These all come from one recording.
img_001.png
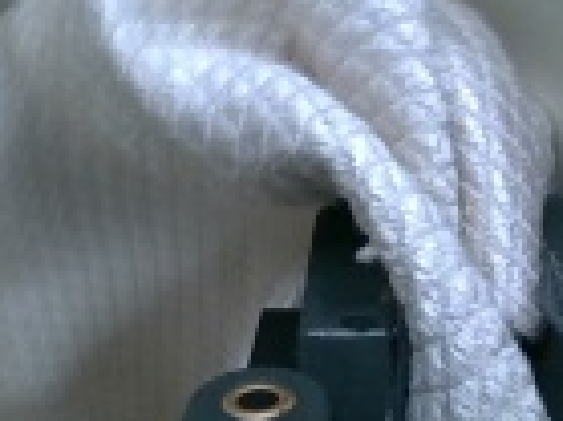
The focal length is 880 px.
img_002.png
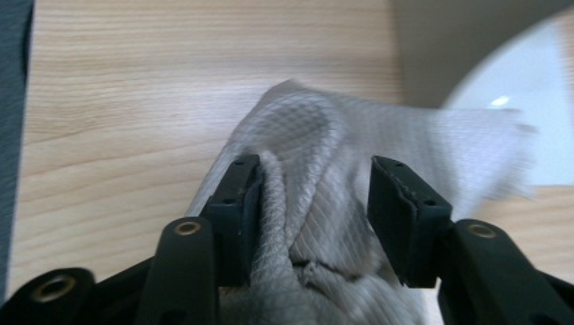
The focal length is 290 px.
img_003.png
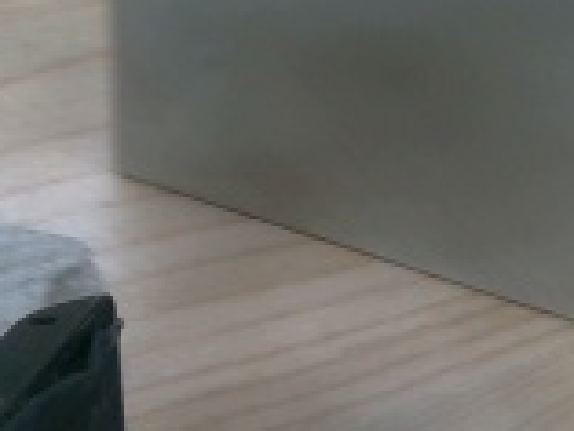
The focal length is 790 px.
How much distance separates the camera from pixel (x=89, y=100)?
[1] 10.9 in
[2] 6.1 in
2
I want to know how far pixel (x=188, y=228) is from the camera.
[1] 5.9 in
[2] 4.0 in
1
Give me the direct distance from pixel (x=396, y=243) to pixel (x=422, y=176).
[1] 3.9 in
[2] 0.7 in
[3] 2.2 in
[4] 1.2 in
2
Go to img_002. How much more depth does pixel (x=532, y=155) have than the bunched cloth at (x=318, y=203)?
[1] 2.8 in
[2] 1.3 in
2
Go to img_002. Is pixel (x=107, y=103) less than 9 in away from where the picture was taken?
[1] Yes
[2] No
1
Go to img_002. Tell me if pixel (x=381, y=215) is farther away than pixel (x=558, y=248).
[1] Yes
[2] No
2
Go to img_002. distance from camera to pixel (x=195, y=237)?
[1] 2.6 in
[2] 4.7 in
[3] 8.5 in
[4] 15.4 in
1
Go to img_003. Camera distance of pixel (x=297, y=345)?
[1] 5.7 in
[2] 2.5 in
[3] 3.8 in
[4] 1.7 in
1
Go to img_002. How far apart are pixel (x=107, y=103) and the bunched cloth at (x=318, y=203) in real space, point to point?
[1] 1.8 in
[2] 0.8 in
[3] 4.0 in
3
